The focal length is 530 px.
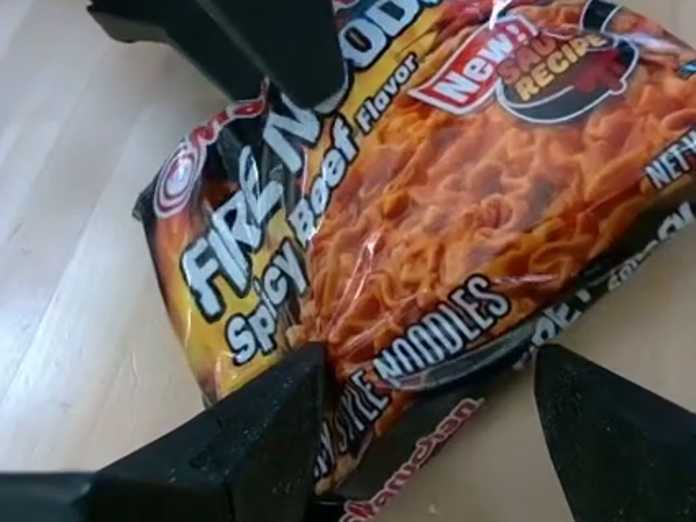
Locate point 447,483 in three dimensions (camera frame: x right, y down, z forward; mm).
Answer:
(19, 42, 98)

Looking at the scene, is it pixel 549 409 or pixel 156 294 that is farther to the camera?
pixel 156 294

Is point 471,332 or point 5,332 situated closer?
point 471,332

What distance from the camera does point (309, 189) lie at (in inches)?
4.43

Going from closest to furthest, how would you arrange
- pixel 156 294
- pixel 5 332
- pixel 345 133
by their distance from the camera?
pixel 345 133, pixel 156 294, pixel 5 332

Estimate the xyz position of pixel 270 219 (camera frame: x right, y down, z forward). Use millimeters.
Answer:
(-17, -9, 116)

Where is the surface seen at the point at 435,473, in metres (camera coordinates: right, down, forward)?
(0.017, 0.041, 0.100)

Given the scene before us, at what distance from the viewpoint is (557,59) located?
3.73 inches

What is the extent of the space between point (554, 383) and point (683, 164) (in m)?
0.043

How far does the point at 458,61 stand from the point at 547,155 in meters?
0.028

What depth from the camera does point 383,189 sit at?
0.335 ft

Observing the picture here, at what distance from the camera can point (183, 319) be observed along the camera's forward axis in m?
0.122

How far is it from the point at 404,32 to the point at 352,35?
1.3 centimetres

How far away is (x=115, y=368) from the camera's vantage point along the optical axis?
153 millimetres

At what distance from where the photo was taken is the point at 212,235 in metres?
0.123

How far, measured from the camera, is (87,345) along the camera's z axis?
0.162 m

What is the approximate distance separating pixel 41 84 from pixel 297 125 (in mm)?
176

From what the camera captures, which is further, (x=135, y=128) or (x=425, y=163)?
(x=135, y=128)

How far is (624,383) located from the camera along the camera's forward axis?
0.082 meters

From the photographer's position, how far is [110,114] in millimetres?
204

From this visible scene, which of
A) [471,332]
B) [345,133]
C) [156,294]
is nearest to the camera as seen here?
[471,332]

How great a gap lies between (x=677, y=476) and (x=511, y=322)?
0.118ft

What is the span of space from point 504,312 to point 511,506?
0.036m
